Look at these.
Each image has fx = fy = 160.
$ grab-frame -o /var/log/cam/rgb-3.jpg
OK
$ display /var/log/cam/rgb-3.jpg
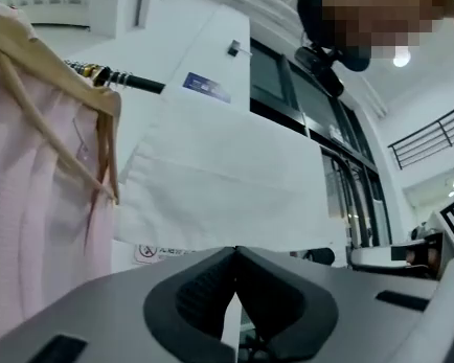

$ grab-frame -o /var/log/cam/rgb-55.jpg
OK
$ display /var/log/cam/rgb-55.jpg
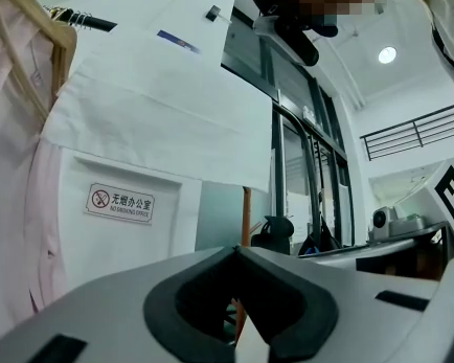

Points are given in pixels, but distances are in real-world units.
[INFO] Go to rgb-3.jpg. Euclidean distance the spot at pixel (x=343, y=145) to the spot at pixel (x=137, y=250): 277.9 centimeters
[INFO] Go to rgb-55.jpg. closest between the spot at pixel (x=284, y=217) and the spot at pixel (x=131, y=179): the spot at pixel (x=131, y=179)
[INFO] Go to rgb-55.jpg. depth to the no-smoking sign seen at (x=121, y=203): 54.3 centimeters
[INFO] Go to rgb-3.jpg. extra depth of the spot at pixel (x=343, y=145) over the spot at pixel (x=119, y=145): 152.4 centimeters
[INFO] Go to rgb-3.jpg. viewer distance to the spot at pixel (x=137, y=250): 52.1 centimeters
